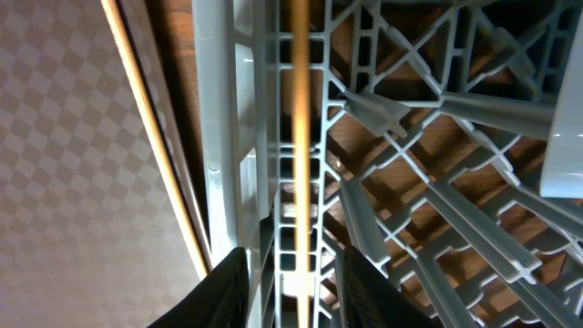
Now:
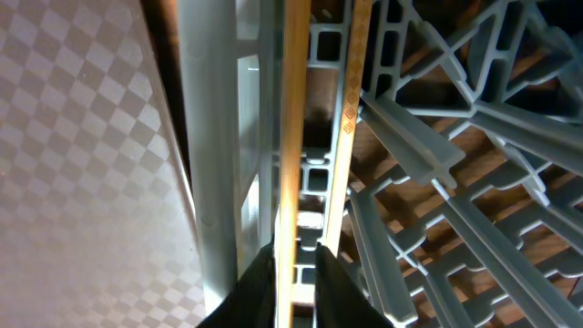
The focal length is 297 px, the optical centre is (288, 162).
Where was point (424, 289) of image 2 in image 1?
[415, 273]
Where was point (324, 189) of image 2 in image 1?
[317, 176]
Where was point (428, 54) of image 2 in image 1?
[398, 55]
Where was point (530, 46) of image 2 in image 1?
[486, 48]
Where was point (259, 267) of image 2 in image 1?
on the gripper
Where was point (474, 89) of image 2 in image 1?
[440, 82]
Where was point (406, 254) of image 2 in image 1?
[394, 235]
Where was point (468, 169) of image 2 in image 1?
[446, 158]
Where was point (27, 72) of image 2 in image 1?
[52, 85]
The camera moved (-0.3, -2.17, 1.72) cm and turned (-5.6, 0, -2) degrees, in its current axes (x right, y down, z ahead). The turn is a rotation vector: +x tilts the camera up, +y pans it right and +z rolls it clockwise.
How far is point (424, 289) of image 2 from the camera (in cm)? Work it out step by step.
Match in image 1: (415, 273)
Lens distortion: small
Without the rotation = (415, 273) rotated by (5.6, 0, 2) degrees = (408, 245)
Shift in y = 245 - 289 = -44 px
Pixels from centre = 245 - 162 = 83 px
Depth = (focal length · move down - pixels from centre · move ahead) / shift = (297 · (-2.17) - 83 · 1.72) / (-44) = (-644.49 - 142.76) / (-44) = -787.25 / (-44) = 17.9 cm
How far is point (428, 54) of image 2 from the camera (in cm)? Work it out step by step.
Match in image 1: (398, 55)
Lens distortion: small
Without the rotation = (398, 55) rotated by (5.6, 0, 2) degrees = (407, 25)
Shift in y = 25 - 54 = -29 px
Pixels from centre = 25 - 162 = -137 px
Depth = (focal length · move down - pixels from centre · move ahead) / shift = (297 · (-2.17) - (-137) · 1.72) / (-29) = (-644.49 - (-235.64)) / (-29) = -408.85 / (-29) = 14.1 cm
